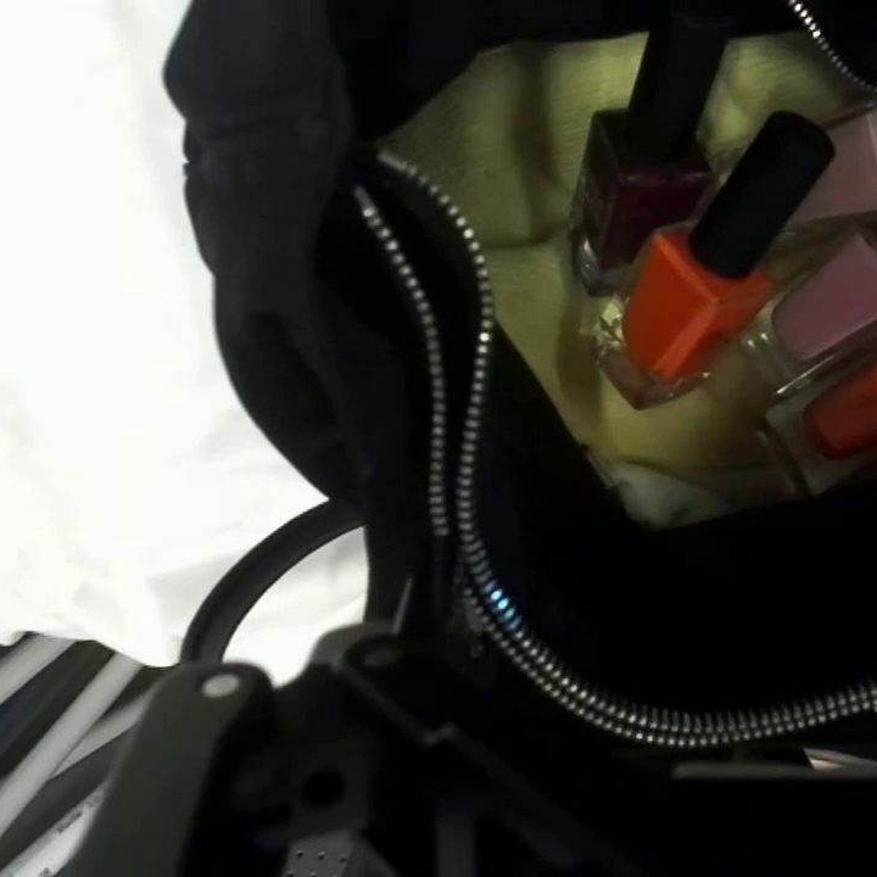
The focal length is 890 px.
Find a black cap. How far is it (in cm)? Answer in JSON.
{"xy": [789, 154], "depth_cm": 20.2}
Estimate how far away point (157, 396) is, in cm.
34.3
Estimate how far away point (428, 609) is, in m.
0.128
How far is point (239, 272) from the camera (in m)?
0.145
